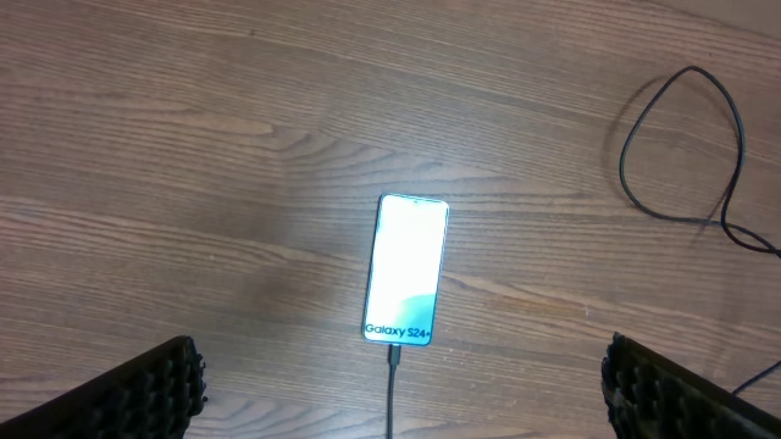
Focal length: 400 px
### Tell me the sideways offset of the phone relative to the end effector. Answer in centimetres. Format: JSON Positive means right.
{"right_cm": 1.8}

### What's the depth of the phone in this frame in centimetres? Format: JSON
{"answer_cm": 42.6}

